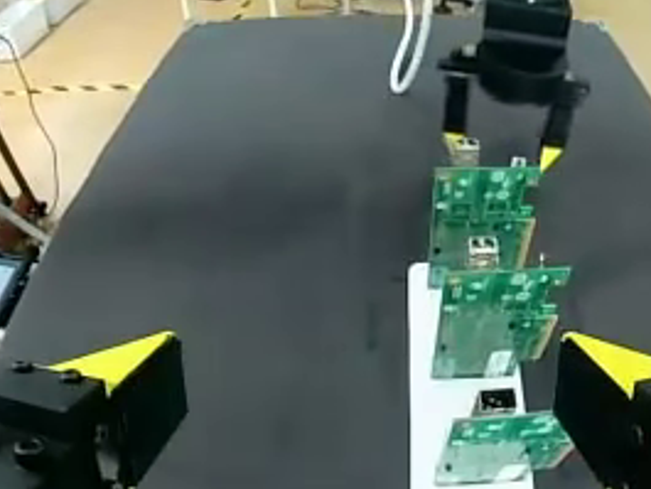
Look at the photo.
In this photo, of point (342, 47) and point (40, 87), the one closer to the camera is point (342, 47).
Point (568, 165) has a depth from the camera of 49 cm.
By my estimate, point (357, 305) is 41 cm from the camera.
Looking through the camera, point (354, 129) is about 56 cm away.
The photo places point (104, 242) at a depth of 49 cm.
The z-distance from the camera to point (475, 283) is 25 cm.
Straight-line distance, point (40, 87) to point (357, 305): 254 cm.
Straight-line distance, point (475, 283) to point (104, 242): 38 cm.
